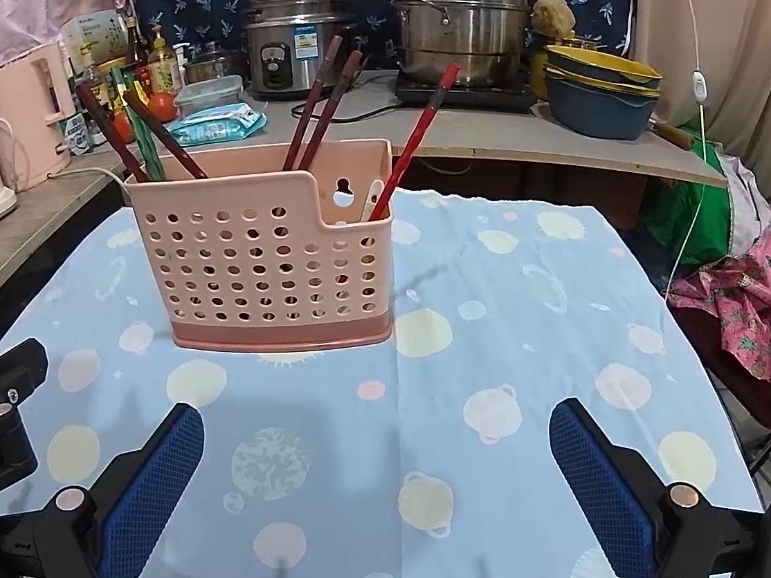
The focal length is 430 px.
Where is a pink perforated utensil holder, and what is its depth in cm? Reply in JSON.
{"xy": [257, 261], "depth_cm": 28.4}
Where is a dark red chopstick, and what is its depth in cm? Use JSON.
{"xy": [453, 70], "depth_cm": 27.7}
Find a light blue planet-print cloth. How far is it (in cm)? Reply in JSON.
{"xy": [376, 545], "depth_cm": 20.9}
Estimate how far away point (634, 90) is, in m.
0.585
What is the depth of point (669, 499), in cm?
6.1
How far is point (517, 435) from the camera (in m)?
0.263
